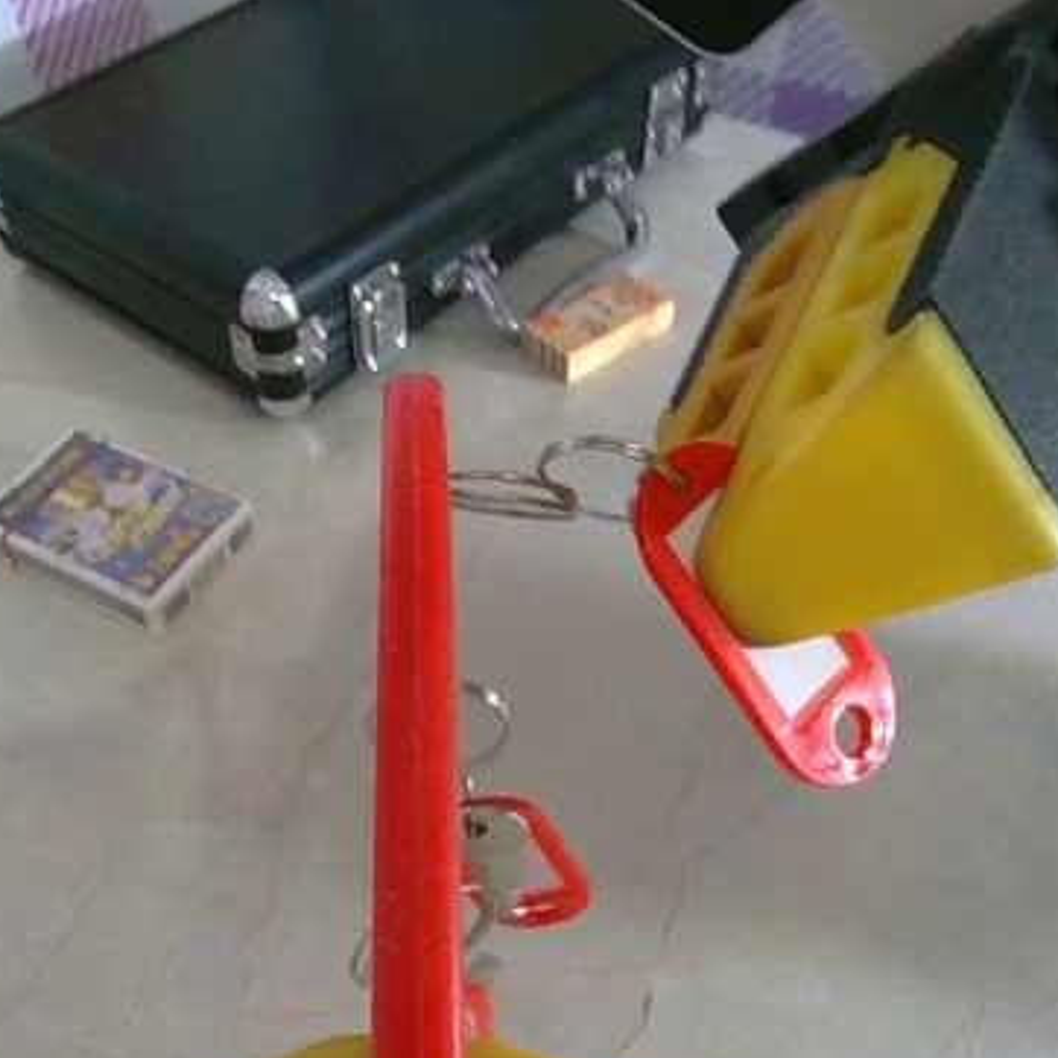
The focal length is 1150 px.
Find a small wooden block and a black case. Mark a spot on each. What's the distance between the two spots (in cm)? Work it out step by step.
Small wooden block: pixel (583, 337), depth ≈ 47.0 cm
Black case: pixel (317, 165), depth ≈ 46.4 cm
Gap in the image plane ≈ 12.8 cm
Depth gap = 47.0 − 46.4 = 0.6 cm
Straight-line distance = √(gap in the image plane² + depth gap²) = √(12.8² + 0.6²) = 12.8 cm
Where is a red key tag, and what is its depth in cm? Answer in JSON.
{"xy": [828, 732], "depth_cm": 14.3}
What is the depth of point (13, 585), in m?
0.425
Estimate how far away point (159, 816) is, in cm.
36.0
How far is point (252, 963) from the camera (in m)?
0.329
